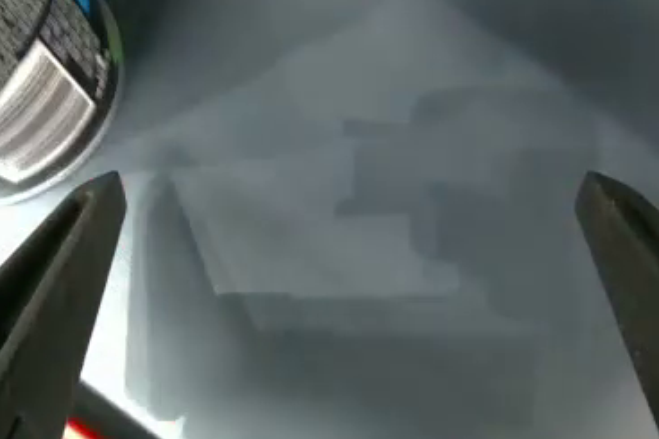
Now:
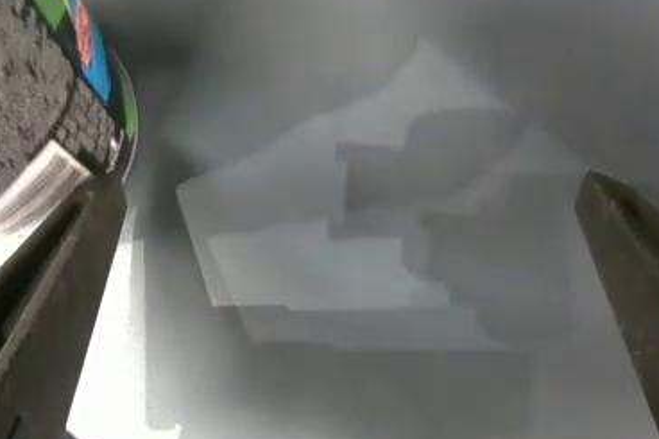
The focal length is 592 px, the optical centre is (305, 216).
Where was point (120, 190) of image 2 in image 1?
on the gripper
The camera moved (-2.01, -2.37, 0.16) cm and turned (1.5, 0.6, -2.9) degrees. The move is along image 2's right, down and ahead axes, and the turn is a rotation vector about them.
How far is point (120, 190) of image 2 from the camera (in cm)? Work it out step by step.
Same point in image 1: it moves with the camera, so can't triangulate
Depth by eye ~ 13.3 cm
